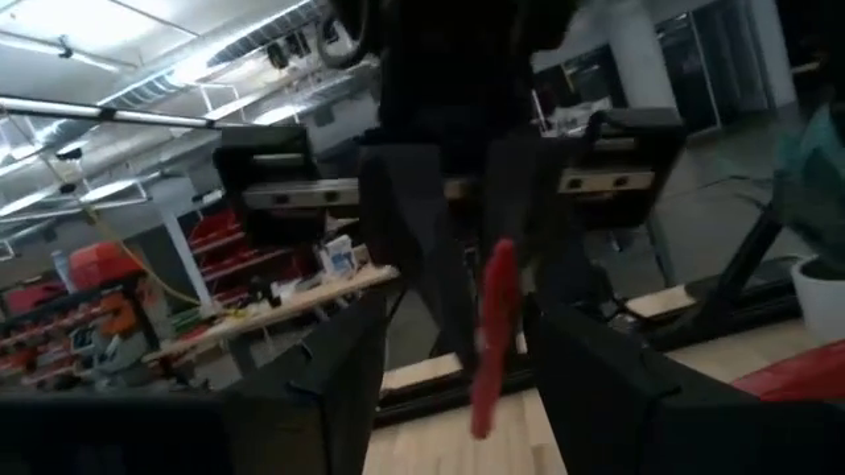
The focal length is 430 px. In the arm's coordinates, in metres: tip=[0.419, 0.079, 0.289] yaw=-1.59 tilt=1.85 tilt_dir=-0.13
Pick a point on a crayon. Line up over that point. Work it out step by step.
Crayon: at (493, 310)
Where the gripper would land: (479, 354)
Offset right in the picture ≈ 0.008 m
Offset up in the picture ≈ 0.000 m
Picture right, in the arm's axes = (cos(yaw), sin(yaw)) = (cos(-1.59), sin(-1.59)) = (-0.019, -1.000)
Picture up, in the arm's axes = (-sin(yaw), cos(yaw)) = (1.000, -0.019)
Move = offset right × picture right + offset up × picture up = 0.008 × (-0.019, -1.000) + 0.000 × (1.000, -0.019) = (0.000, -0.008) m
New position = tip + move = (0.419, 0.079) + (0.000, -0.008) = (0.419, 0.071) m
Distance to move = √(0.000² + (-0.008)²) = 0.008 m
Already lined up (within 0.02 m)? 0.008 < 0.02, so yes
